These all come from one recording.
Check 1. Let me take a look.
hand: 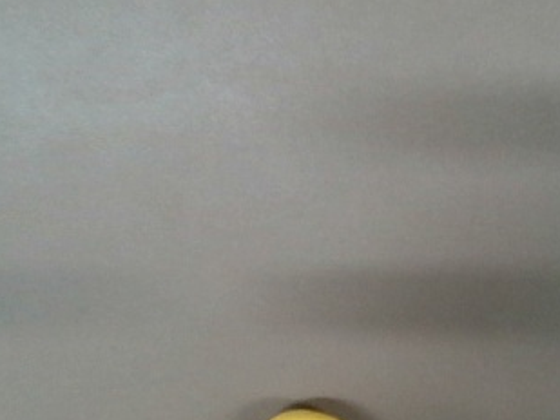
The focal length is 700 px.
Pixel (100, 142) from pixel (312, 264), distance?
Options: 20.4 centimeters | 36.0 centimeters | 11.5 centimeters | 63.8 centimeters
11.5 centimeters
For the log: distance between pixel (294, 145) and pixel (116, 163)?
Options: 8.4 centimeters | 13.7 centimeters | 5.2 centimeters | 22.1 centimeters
8.4 centimeters
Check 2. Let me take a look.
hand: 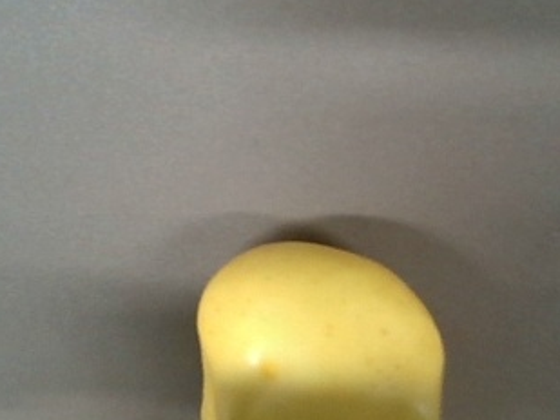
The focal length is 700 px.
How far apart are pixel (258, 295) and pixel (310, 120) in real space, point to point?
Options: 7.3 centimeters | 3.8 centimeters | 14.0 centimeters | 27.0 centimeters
3.8 centimeters
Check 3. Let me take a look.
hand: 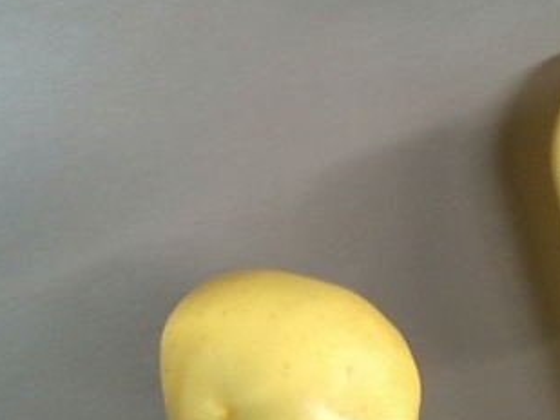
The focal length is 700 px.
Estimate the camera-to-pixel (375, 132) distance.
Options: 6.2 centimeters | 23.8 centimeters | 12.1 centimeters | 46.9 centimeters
23.8 centimeters
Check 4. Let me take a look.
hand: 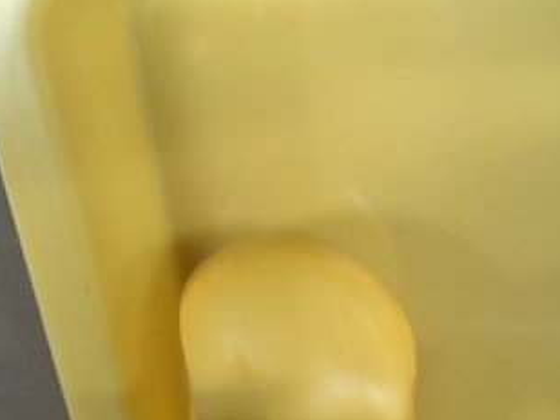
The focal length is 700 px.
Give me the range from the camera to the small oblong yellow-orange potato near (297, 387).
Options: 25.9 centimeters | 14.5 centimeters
14.5 centimeters
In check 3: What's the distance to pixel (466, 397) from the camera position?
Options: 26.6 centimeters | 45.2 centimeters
26.6 centimeters
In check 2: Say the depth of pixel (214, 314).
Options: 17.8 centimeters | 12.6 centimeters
12.6 centimeters
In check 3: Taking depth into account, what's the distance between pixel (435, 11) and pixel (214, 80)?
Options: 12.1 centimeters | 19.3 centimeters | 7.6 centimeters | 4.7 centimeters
7.6 centimeters
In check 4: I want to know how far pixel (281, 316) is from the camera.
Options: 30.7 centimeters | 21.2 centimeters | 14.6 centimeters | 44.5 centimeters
14.6 centimeters
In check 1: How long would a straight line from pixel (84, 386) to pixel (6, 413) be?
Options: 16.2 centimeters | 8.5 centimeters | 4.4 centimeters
4.4 centimeters
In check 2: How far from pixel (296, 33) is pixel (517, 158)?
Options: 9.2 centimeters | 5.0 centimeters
5.0 centimeters
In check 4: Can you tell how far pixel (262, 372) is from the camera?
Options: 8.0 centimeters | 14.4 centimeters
14.4 centimeters
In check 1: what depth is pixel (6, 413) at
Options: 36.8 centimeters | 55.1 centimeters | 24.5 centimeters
36.8 centimeters
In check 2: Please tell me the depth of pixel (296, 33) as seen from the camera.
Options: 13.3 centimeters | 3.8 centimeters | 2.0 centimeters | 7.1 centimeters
13.3 centimeters
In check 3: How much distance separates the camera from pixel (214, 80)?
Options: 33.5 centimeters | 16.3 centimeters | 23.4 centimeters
23.4 centimeters
